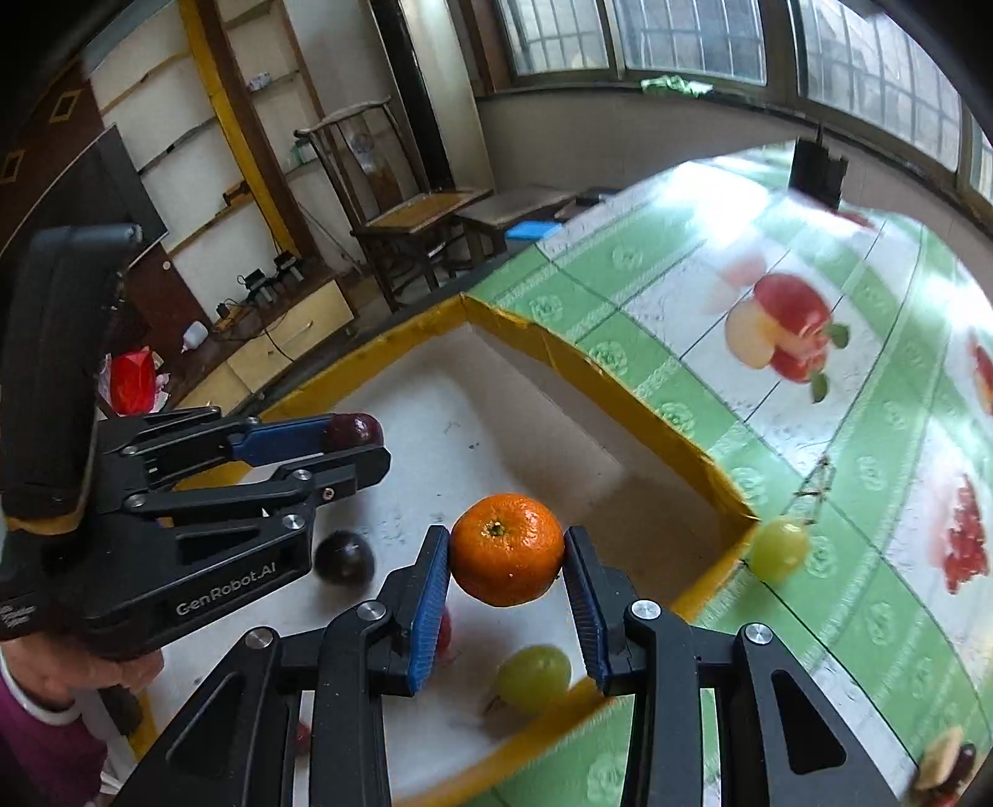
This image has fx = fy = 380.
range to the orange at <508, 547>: 4.1 in
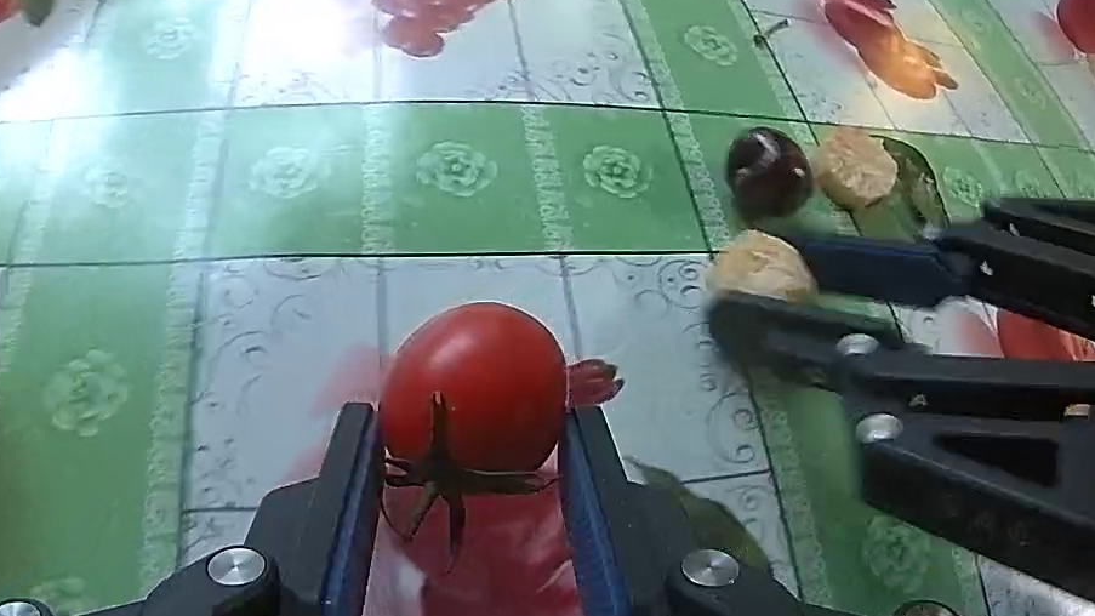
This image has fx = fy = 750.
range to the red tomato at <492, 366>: 4.4 in
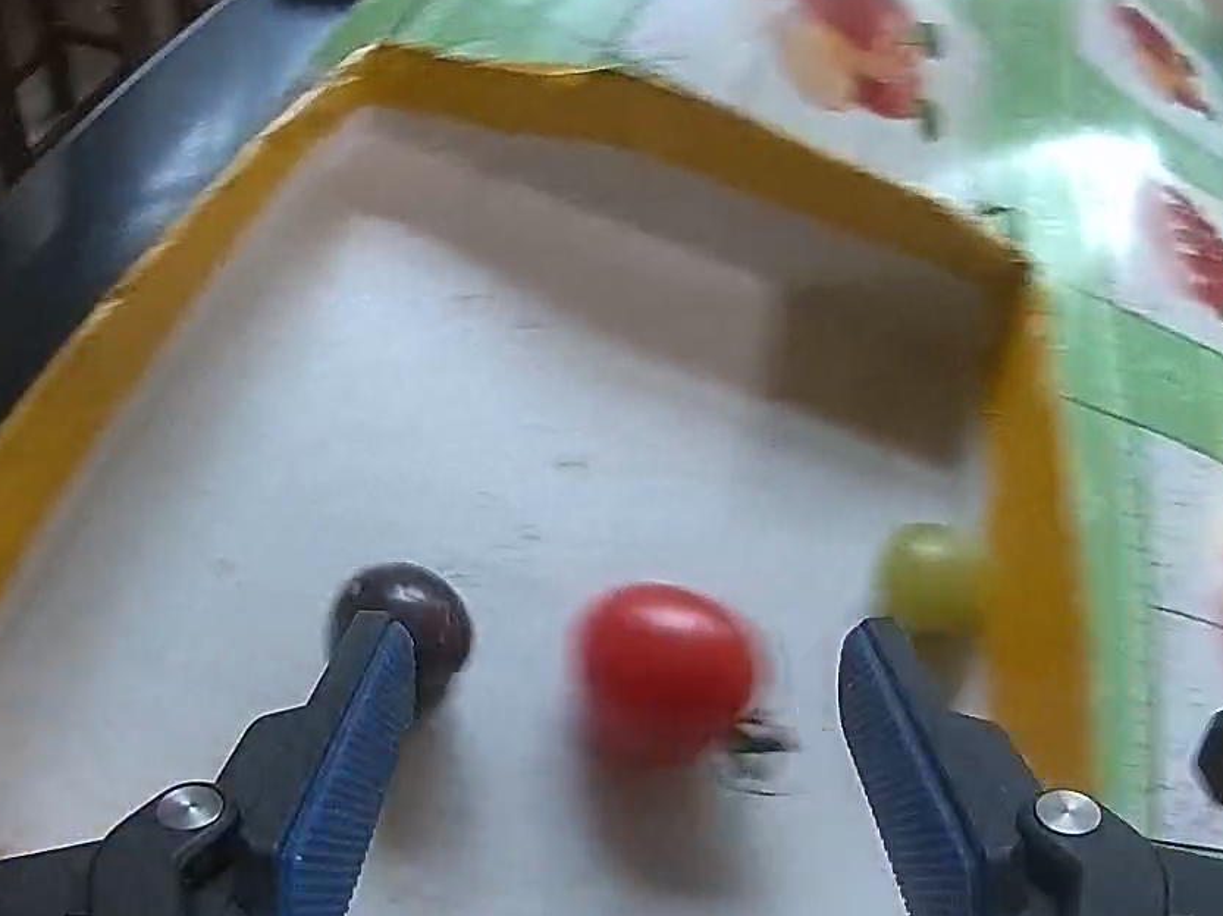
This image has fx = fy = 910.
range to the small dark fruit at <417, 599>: 5.8 in
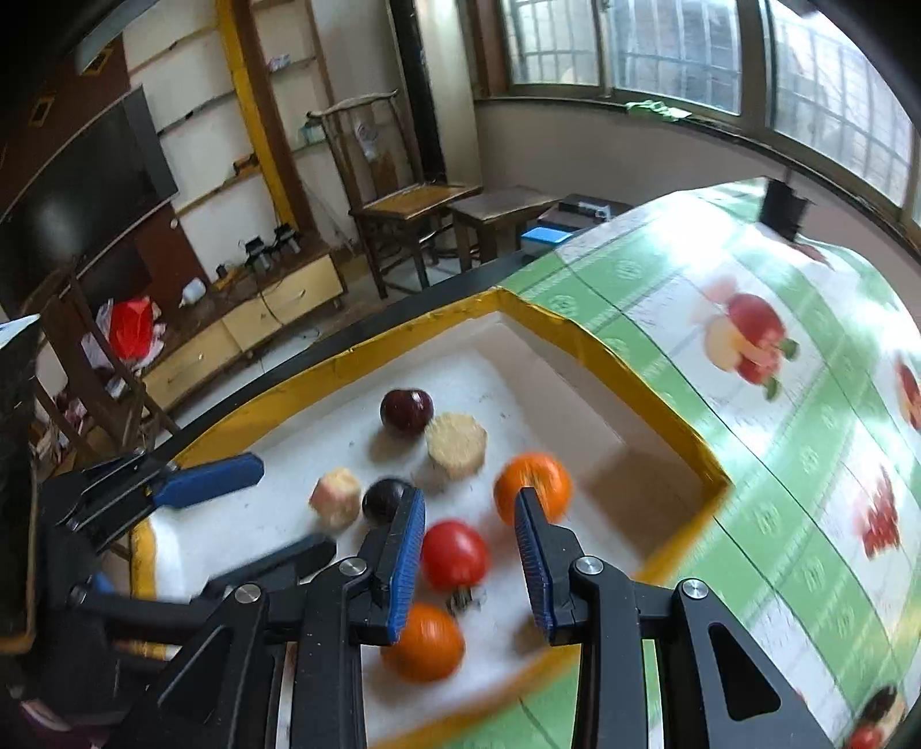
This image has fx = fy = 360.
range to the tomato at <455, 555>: 5.4 in
